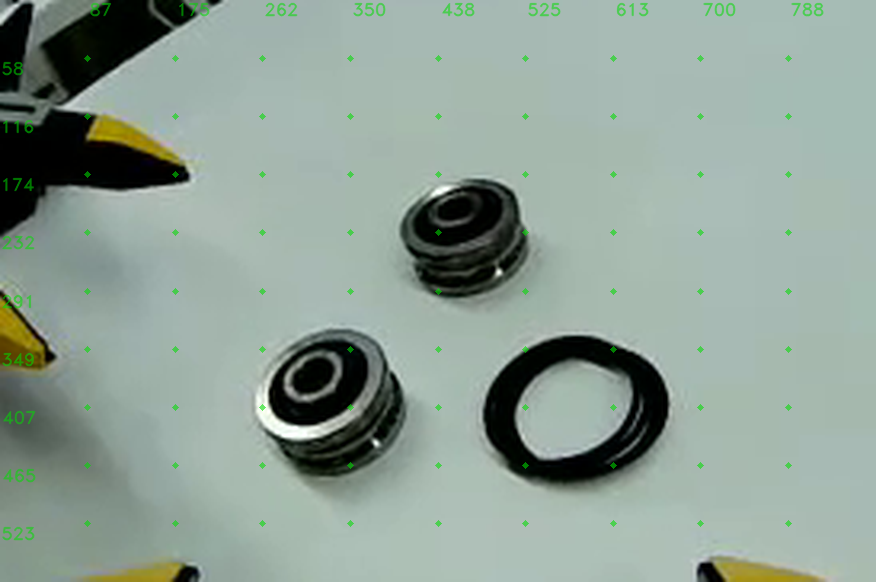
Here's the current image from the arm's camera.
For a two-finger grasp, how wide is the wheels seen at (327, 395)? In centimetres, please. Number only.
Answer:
3.9
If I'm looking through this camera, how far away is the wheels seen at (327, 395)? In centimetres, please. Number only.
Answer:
17.9
